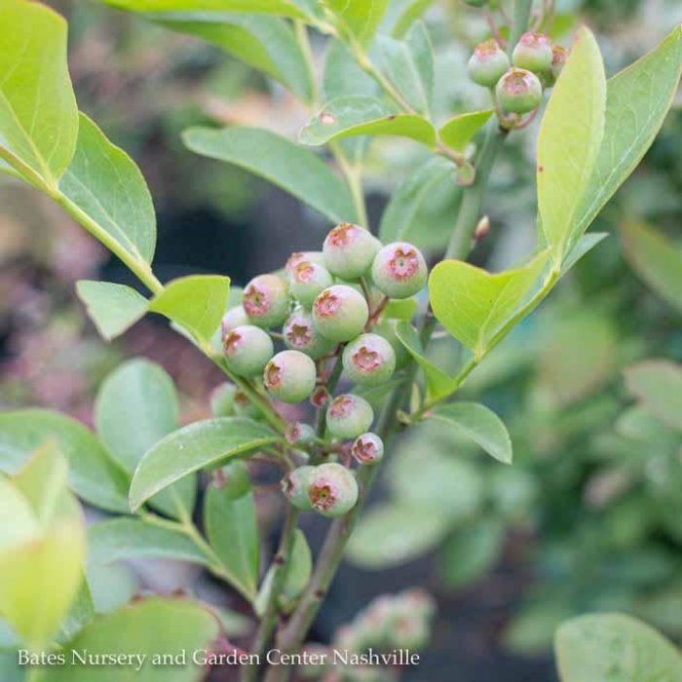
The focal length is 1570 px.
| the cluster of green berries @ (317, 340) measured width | 3.3 cm |
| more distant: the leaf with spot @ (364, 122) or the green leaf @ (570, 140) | the leaf with spot |
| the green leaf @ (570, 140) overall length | 3.8 cm |
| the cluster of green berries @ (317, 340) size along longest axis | 5.2 cm |
